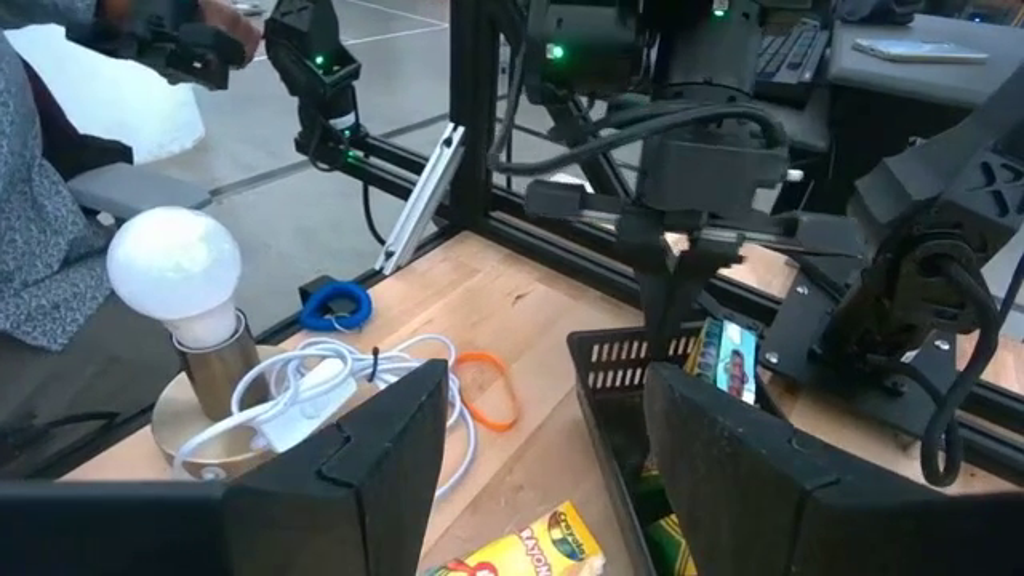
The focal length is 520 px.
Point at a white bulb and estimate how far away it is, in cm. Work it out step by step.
Pixel: (172, 255)
Edge pixels: (151, 316), (219, 223)
Apparent size = sqrt((219 - 151)**2 + (316 - 223)**2) = 115 px
Actual size ~ 5.5 cm
Depth = focal length * actual size / apparent size = 520 * 5.5 / 115 = 24.9 cm
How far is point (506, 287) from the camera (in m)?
0.467
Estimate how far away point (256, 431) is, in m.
0.293
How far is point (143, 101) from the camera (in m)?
2.181
